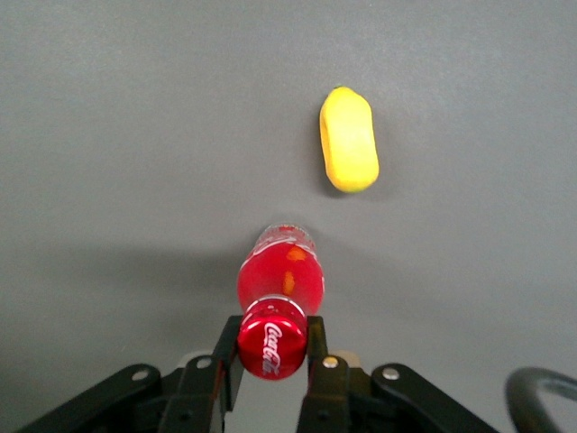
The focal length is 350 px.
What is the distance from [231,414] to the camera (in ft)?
1.169

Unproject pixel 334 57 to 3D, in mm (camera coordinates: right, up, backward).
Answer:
(36, 138, -298)

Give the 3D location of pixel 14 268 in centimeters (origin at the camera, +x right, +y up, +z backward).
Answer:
(-26.5, -4.9, -32.8)

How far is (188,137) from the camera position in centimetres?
30.9

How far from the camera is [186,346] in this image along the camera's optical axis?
0.343 meters

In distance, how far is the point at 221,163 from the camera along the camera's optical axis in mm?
313

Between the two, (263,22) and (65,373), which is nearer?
(263,22)

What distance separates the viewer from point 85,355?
34.4 centimetres

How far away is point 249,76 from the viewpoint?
301mm

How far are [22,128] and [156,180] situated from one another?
0.125 metres

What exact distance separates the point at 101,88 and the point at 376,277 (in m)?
0.302

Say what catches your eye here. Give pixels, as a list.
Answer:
- coke bottle [280, 289]

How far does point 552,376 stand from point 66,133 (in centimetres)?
52.7

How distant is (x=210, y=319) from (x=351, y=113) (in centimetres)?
23.1

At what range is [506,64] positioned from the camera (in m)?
0.301

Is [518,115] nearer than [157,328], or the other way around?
[518,115]

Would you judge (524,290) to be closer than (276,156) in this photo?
No

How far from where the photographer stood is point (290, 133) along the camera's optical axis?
309mm
